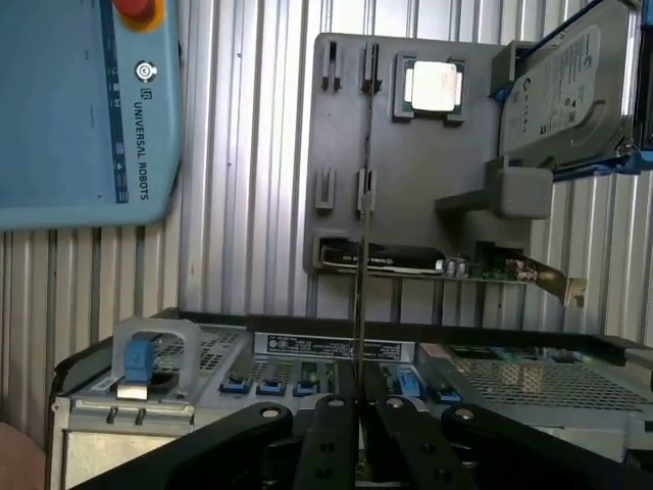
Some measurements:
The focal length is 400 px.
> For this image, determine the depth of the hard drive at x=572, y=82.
26.1 centimetres.
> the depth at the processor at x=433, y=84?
34.6 centimetres.
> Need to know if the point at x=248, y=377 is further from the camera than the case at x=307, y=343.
No.
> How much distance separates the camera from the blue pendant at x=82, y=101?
32.8 centimetres.
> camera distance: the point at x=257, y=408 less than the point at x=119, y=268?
Yes.
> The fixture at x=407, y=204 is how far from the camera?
36.3 centimetres.
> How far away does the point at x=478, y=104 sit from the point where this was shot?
36.1 centimetres.
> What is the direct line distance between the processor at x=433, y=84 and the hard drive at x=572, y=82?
11.5 centimetres.
